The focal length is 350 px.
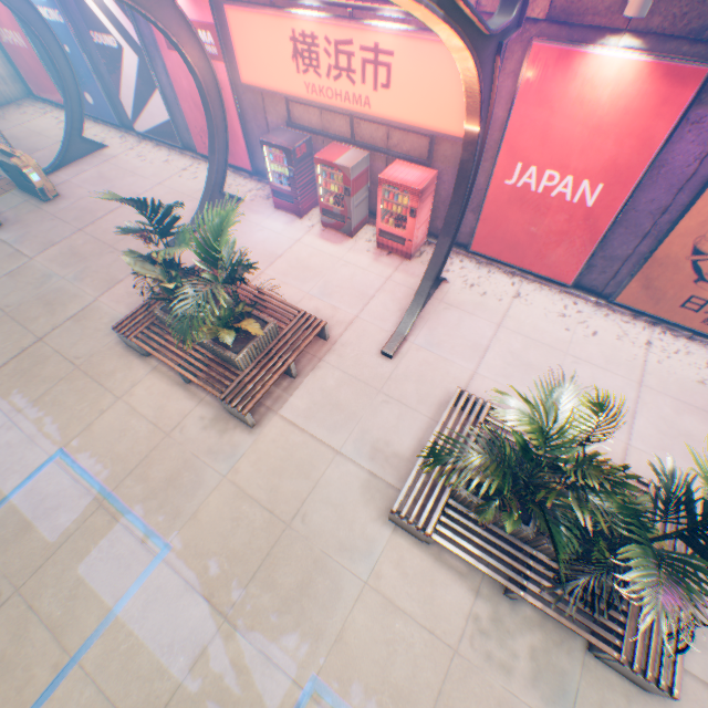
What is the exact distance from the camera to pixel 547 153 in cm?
698

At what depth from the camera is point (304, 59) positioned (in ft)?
26.7

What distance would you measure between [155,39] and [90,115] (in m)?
7.04

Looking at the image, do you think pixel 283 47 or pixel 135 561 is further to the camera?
pixel 283 47

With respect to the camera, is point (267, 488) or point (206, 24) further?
point (206, 24)

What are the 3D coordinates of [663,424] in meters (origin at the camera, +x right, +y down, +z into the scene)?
(5.98, 1.36, 6.85)

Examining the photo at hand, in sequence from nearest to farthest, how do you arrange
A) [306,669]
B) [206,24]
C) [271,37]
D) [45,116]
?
[306,669] → [271,37] → [206,24] → [45,116]

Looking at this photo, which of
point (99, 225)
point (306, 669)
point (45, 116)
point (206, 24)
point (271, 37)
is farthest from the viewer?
point (45, 116)

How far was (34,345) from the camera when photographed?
827 centimetres

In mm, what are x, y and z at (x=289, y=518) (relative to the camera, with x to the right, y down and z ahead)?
(-1100, 2792, 6016)

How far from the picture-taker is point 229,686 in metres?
4.82

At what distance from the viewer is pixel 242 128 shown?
1091 centimetres

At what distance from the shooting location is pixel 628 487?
3447mm

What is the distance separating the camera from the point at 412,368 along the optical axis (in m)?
7.69

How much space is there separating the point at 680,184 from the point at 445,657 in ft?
28.5

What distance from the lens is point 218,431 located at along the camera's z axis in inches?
273

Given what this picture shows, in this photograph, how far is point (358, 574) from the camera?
218 inches

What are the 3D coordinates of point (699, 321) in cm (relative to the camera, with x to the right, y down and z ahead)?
(744, -70, 762)

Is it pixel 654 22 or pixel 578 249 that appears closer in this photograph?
pixel 654 22

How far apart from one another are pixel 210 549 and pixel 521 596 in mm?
4730

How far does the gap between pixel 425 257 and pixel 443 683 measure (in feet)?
28.7

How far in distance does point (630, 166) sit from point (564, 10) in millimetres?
2759

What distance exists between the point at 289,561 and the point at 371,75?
9611mm
